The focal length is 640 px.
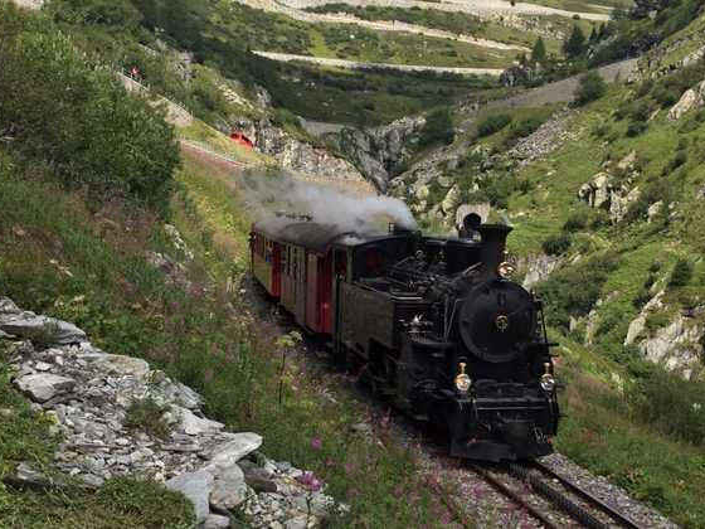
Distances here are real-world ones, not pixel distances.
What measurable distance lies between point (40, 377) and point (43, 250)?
9.65ft

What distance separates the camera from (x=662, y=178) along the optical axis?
1753 inches

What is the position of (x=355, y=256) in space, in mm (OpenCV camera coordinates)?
(65, -162, 12746)

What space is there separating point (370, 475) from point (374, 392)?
495cm

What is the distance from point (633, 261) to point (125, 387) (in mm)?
36699

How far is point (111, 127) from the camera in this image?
55.1 feet

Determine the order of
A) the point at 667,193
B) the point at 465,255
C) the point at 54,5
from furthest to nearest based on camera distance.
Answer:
the point at 54,5 > the point at 667,193 > the point at 465,255

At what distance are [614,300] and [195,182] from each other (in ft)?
77.1

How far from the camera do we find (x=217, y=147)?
48405 mm

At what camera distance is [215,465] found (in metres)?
5.46

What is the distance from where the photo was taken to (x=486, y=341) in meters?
10.0

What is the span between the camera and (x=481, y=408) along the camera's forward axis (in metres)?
9.55

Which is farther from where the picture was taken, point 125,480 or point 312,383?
point 312,383

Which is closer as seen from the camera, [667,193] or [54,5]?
[667,193]

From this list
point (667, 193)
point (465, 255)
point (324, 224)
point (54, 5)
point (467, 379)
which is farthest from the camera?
point (54, 5)

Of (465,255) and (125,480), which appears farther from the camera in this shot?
(465,255)

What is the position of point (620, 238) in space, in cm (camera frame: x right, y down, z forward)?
(1795, -173, 4261)

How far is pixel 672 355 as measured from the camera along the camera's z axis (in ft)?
94.8

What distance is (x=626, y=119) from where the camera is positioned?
59.7 metres

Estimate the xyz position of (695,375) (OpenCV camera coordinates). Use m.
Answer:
(12.75, 4.14, 23.52)

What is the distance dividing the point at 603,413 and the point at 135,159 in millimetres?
13666

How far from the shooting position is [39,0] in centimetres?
5289

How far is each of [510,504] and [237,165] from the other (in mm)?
39978
